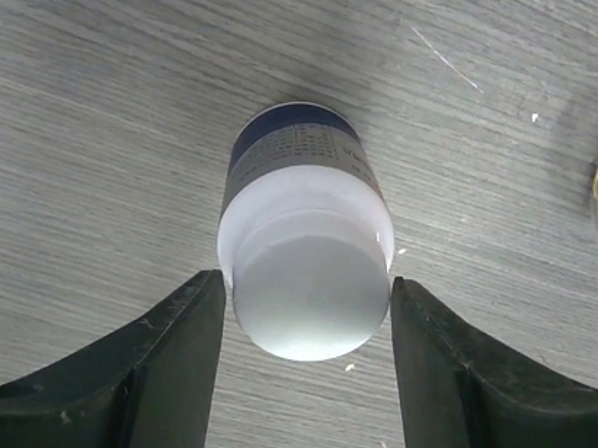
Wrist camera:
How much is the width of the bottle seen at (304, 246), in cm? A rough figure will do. Roughly 5 cm
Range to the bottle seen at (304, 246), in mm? Roughly 133 mm
